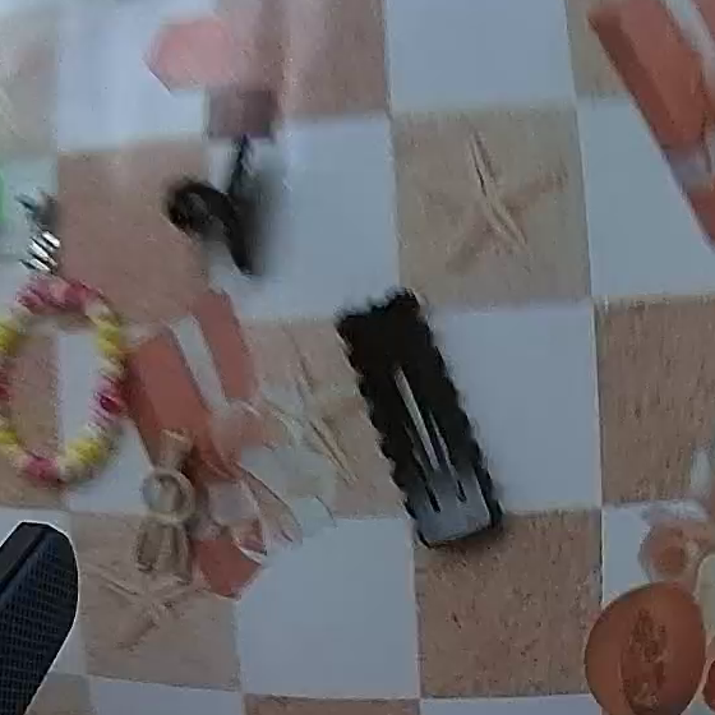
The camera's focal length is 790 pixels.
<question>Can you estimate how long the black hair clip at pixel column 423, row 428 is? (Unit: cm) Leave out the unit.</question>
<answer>8.3</answer>
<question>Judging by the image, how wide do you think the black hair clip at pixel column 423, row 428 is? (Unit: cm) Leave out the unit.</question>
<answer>2.9</answer>
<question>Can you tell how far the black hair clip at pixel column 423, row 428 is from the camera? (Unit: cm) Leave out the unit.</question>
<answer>25.1</answer>
